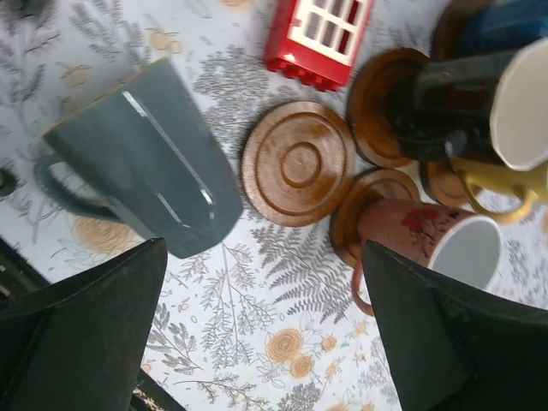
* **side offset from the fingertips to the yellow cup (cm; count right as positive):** +21.8
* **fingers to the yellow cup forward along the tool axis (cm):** 11.1
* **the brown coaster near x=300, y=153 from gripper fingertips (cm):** 15.9
